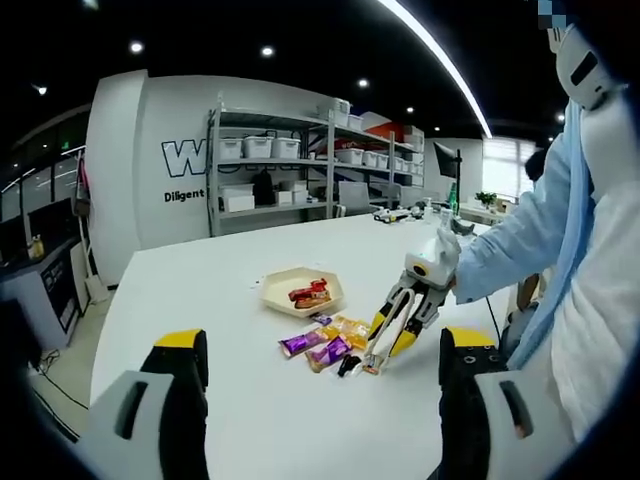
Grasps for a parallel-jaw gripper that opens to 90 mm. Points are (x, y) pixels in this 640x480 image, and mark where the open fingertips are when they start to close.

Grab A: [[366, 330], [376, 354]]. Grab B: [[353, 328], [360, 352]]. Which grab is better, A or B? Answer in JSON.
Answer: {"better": "A", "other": "misses"}

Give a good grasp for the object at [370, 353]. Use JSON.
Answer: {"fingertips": [[359, 342], [385, 344]]}

